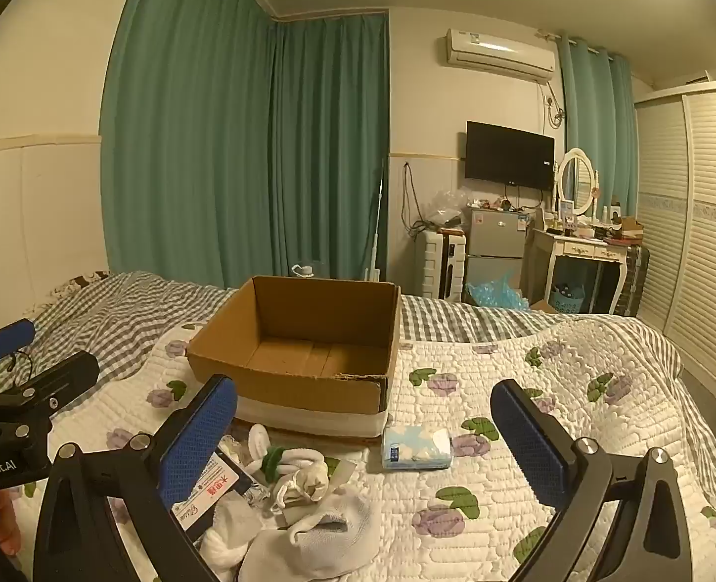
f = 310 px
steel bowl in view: No
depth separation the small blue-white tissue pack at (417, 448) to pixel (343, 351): 15.6 centimetres
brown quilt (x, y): Can't see any brown quilt
